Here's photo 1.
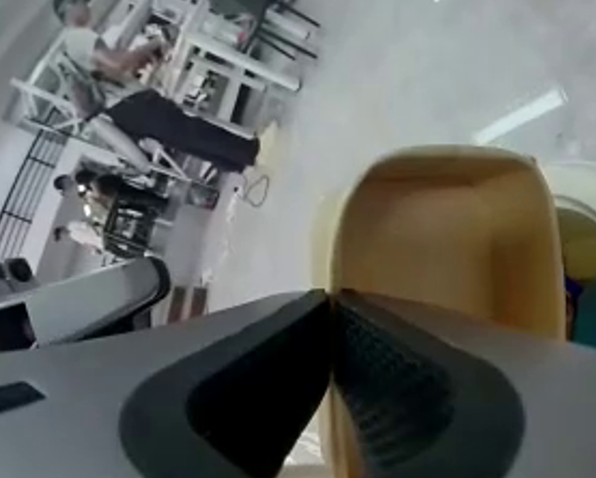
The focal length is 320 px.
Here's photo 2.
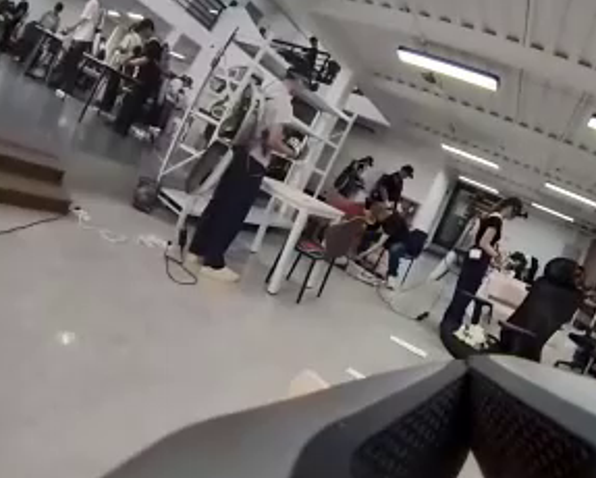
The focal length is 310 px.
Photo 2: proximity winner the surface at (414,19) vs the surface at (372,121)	the surface at (414,19)
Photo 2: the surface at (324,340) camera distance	2137 millimeters
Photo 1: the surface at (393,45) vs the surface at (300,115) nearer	the surface at (393,45)
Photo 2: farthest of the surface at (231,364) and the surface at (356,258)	the surface at (356,258)
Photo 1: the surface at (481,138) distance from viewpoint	635 millimeters
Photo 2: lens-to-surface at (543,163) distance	3555 millimeters
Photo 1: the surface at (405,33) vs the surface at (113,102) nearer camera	the surface at (405,33)
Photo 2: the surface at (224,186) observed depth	2351 millimeters
